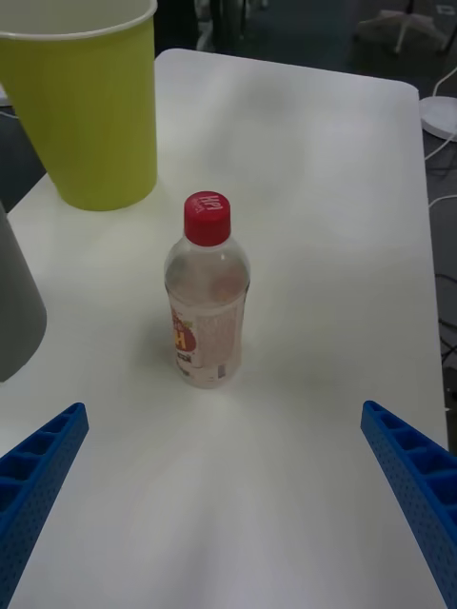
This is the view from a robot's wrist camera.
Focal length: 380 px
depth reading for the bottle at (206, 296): 27.3 cm
